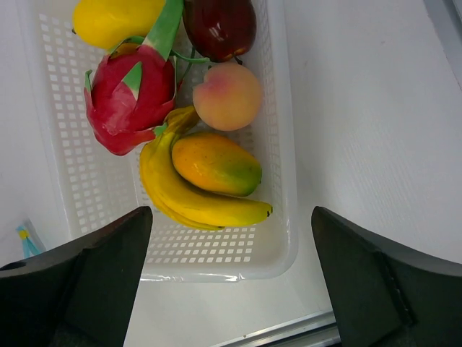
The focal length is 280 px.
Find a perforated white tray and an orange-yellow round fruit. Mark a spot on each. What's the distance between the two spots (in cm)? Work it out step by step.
Perforated white tray: pixel (98, 187), depth ≈ 35.6 cm
Orange-yellow round fruit: pixel (227, 100), depth ≈ 28.9 cm
Offset in the image plane ≈ 18.8 cm
Depth offset = 35.6 - 28.9 = 6.7 cm
Distance = √(offset in the image plane² + depth offset²) = √(18.8² + 6.7²) = 20.0 cm
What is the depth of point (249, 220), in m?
0.310
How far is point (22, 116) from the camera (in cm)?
43.0
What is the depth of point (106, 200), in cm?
36.7
